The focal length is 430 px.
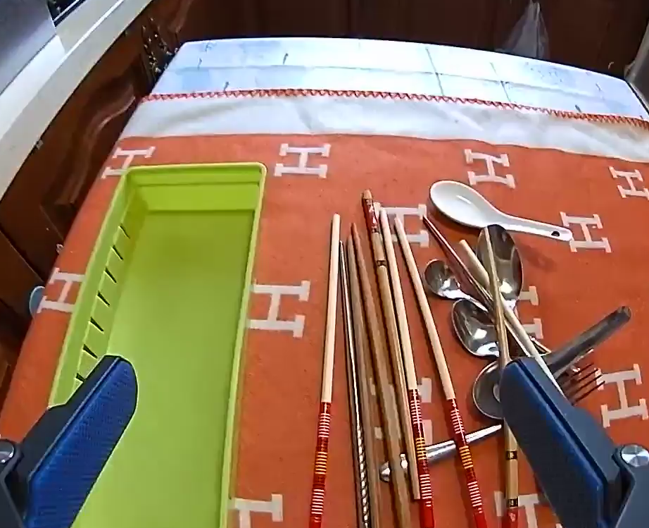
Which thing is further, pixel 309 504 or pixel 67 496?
pixel 309 504

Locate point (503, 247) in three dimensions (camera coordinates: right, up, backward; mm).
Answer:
(136, 11, -309)

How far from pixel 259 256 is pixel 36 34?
369 millimetres

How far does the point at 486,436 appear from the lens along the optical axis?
24.7 cm

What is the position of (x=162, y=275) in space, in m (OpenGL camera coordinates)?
(-0.124, -0.010, -0.317)

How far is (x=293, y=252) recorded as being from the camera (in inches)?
13.06

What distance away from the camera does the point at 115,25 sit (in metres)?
0.430

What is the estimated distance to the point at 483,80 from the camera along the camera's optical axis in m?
0.478

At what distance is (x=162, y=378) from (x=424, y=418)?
17.4cm

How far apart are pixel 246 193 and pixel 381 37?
815mm

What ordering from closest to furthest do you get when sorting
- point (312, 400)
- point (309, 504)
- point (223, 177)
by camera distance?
point (309, 504) < point (312, 400) < point (223, 177)

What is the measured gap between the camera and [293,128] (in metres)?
0.413

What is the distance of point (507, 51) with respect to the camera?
0.927 m

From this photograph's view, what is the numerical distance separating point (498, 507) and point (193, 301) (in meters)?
0.252

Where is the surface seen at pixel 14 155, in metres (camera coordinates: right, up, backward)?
(-0.272, 0.091, -0.300)

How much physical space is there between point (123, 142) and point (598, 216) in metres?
0.482

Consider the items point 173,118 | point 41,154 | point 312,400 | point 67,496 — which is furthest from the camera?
point 173,118

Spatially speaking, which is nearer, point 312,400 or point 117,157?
point 312,400

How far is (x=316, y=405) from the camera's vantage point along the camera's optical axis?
26.6 cm

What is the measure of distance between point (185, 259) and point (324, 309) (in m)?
0.116

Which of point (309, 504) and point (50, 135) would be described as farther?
point (50, 135)

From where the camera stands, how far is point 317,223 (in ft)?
1.137

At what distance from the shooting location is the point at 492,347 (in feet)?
0.914
